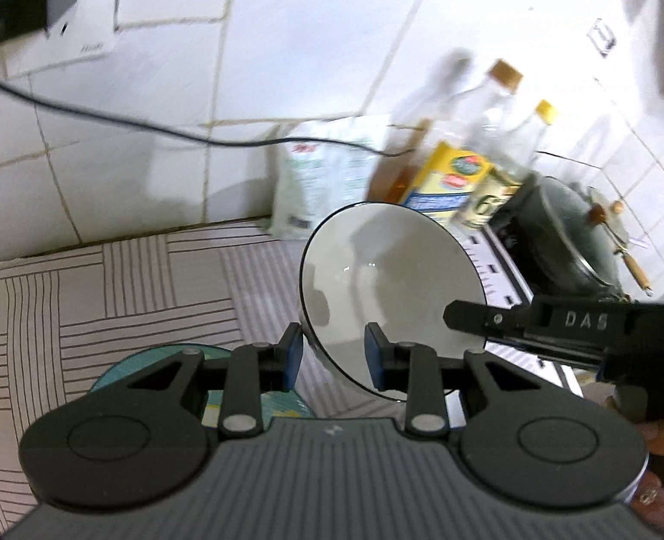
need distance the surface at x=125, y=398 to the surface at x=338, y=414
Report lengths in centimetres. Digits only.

23.7

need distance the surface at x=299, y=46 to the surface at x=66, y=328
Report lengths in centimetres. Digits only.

31.2

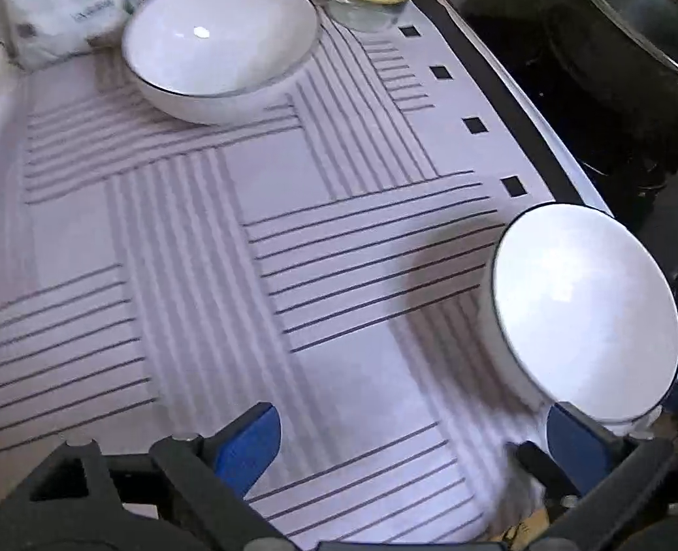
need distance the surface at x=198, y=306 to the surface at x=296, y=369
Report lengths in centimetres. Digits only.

6.0

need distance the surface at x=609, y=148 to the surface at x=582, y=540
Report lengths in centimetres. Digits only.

39.1

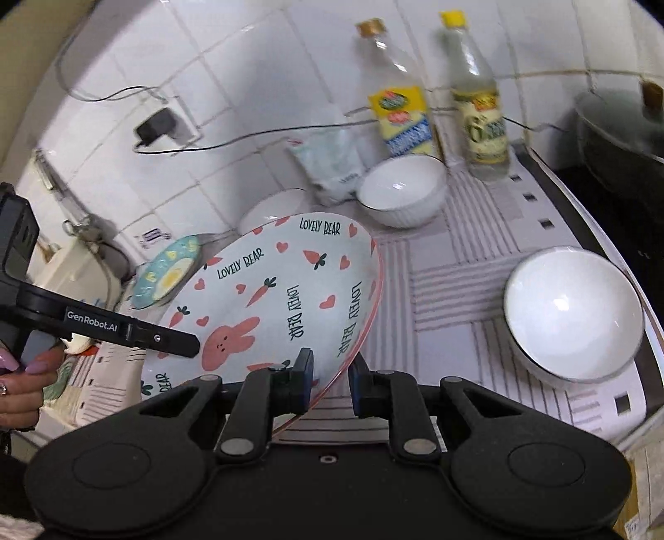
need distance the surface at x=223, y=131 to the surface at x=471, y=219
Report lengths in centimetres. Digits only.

40.8

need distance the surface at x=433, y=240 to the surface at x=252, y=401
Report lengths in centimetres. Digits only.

29.8

